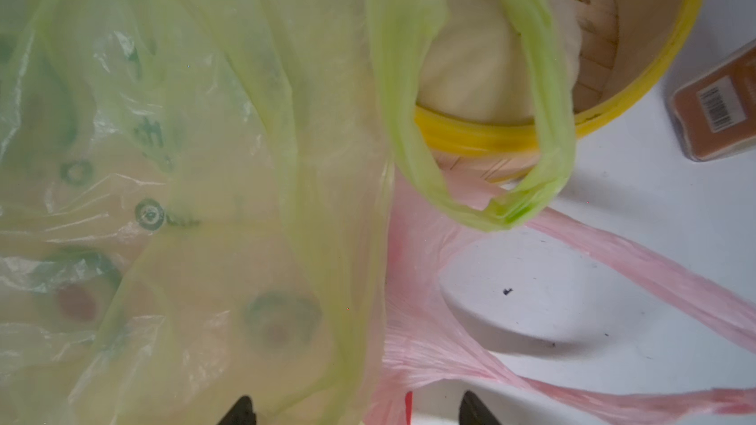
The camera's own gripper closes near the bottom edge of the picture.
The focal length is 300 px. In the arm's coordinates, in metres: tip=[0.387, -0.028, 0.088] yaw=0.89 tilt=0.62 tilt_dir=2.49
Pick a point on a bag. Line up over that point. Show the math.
Bag: at (431, 351)
Spot straight below the gripper: (354, 355)
Offset right in the image ~ 0.040 m
Offset up in the image ~ 0.005 m
Image right, in the arm's axes = (cos(yaw), sin(yaw)) = (cos(0.89), sin(0.89)) = (0.629, 0.777)
Image up, in the arm's axes = (-sin(yaw), cos(yaw)) = (-0.777, 0.629)
Move = offset right * image right + offset up * image up = 0.040 * (0.629, 0.777) + 0.005 * (-0.777, 0.629) = (0.021, 0.034) m
New position = tip + move = (0.387, -0.028) + (0.021, 0.034) = (0.408, 0.006) m
Distance to move = sqrt(0.021**2 + 0.034**2) = 0.040 m
Already lined up (within 0.02 m)? 0.040 >= 0.02, so no
